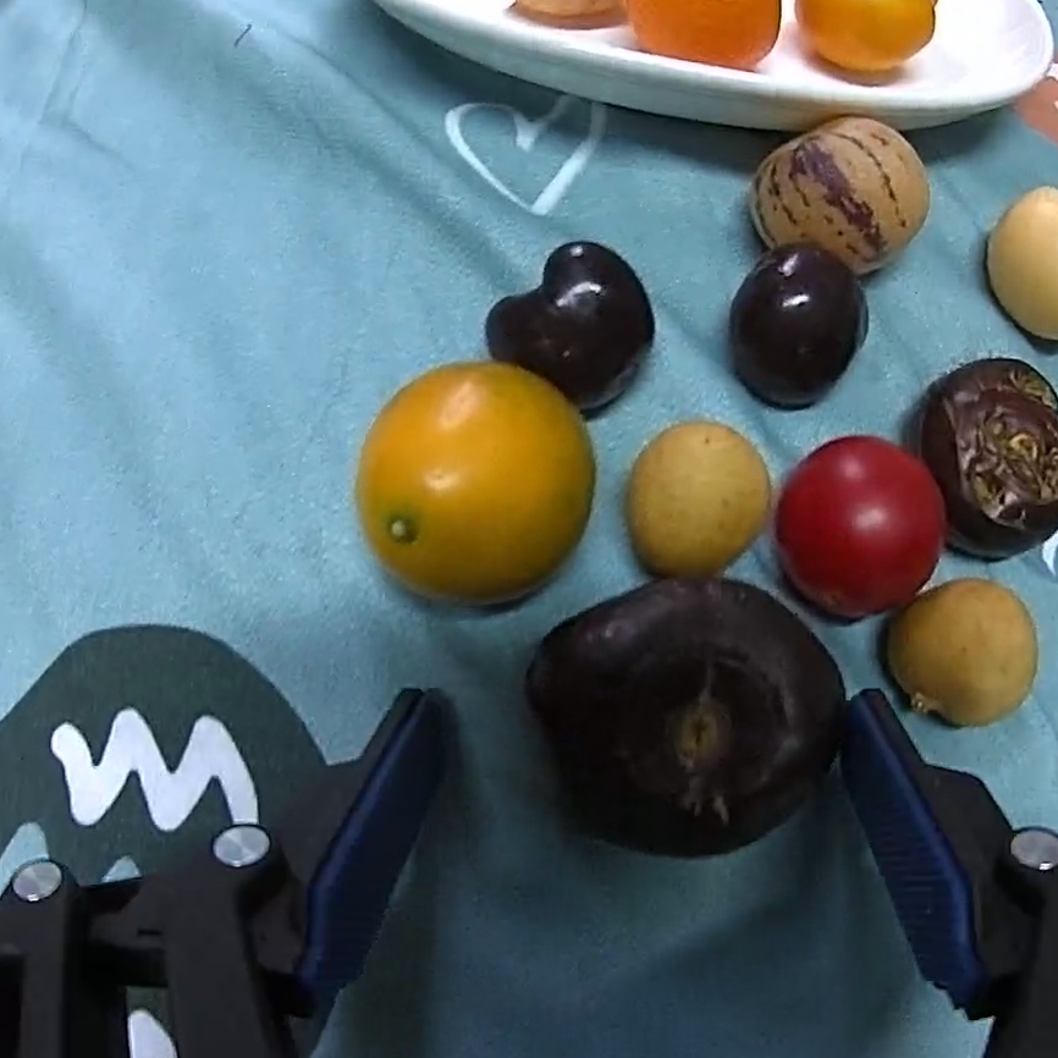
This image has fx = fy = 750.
To make the yellow fruit at x=479, y=472's bounding box enclose the tan round fruit at x=696, y=488 as well, do you extend it on the left or right side? right
If the tan round fruit at x=696, y=488 and the yellow fruit at x=479, y=472 were packed into a tray keeping their left-to-right order from the photo, which end would the tan round fruit at x=696, y=488 go in, right or left? right
